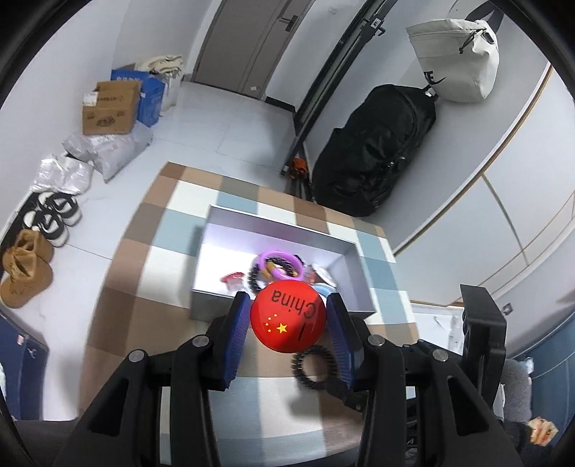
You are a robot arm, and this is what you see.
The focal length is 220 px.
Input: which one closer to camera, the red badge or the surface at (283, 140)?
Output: red badge
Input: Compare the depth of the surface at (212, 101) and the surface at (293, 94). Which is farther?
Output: surface at (293, 94)
